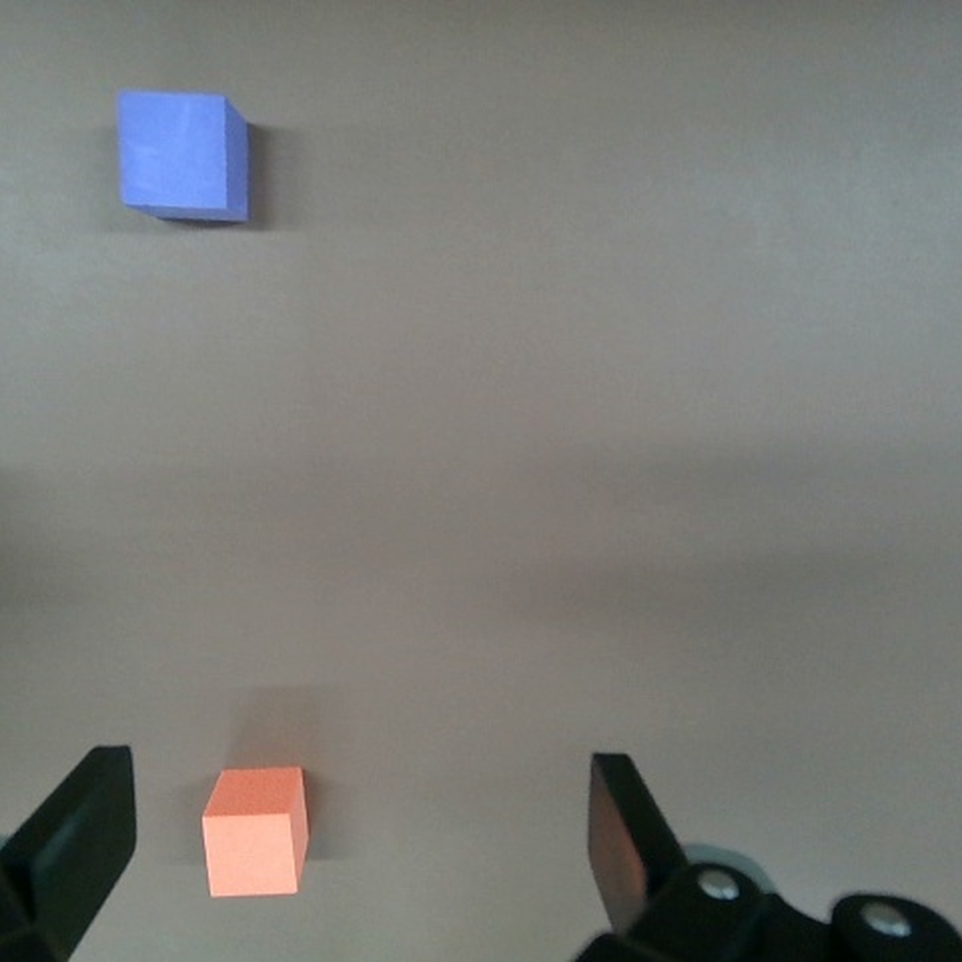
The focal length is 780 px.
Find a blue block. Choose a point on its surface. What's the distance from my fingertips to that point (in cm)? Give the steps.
Where the fingertips would meet: pixel (368, 766), depth ≈ 16.4 cm
Blue block: pixel (185, 141), depth ≈ 42.8 cm
Ahead = object depth - fingertip depth = 42.8 - 16.4 = 26.4 cm
Right of the fingertips ≈ -11.9 cm
Down from the fingertips ≈ -25.0 cm
Total distance = sqrt(ahead^2 + right^2 + down^2) = sqrt(26.4^2 + (-11.9)^2 + (-25.0)^2) = 38.3 cm
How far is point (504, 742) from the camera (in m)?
0.577
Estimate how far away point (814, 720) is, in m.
0.578
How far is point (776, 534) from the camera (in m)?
0.546
